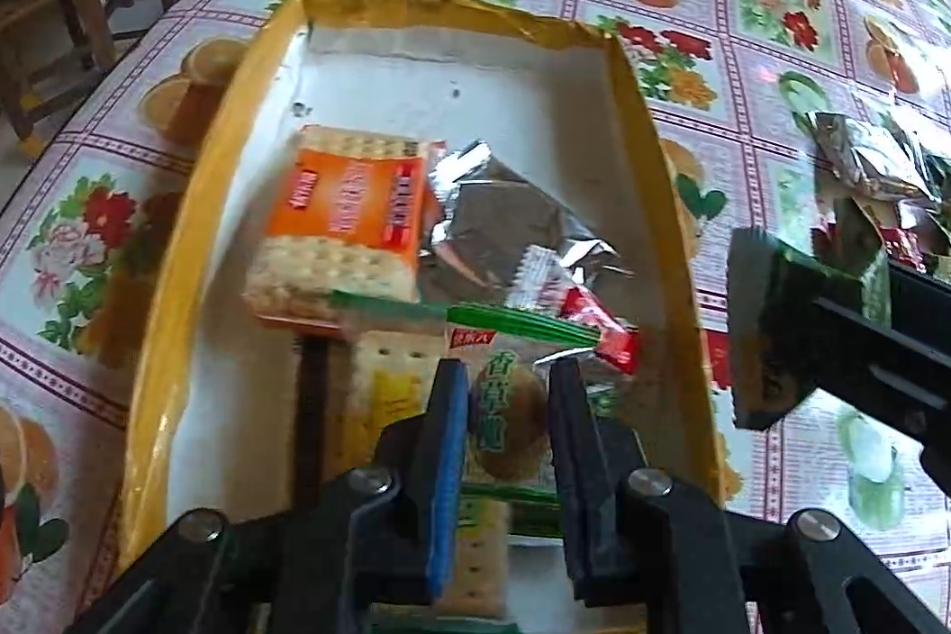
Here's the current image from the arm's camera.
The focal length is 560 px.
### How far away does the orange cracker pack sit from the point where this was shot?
7.7 inches

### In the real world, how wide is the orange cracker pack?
2.2 inches

